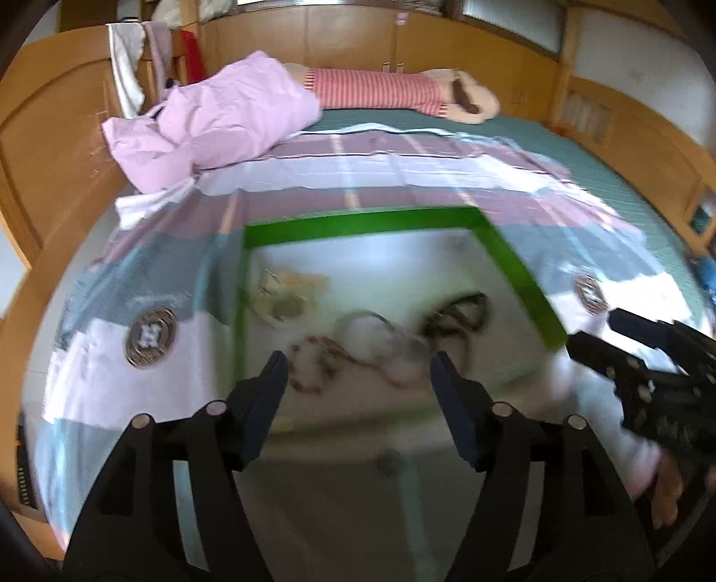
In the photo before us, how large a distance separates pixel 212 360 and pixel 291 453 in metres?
0.11

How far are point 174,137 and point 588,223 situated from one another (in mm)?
904

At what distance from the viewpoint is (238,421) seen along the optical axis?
0.229 feet

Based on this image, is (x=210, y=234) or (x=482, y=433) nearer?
(x=482, y=433)

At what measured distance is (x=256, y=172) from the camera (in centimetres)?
48.9

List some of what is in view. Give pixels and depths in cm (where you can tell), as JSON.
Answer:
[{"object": "striped plush toy", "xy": [394, 91], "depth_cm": 82.7}, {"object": "pink bead bracelet", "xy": [398, 358]}, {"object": "green-rimmed box", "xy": [371, 224], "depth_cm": 29.5}, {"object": "pink quilt", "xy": [214, 120], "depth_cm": 46.0}, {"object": "cream watch", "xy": [286, 295]}, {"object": "red bead bracelet", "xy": [313, 365]}]

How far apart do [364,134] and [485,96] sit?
66.7 centimetres

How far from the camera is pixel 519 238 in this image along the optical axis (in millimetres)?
382

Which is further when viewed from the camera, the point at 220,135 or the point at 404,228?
the point at 220,135

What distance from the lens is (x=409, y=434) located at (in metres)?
0.20

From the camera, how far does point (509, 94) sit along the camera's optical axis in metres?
1.05

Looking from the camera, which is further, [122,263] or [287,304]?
[122,263]

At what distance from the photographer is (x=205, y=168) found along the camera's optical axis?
0.44m

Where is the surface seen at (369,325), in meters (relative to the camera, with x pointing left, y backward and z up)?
(-0.011, -0.272, -0.040)

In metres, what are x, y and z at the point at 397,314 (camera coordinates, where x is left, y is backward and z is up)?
(-0.040, -0.282, -0.030)

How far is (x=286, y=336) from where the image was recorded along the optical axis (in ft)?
0.85

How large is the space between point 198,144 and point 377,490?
0.58m

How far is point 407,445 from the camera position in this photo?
0.641ft
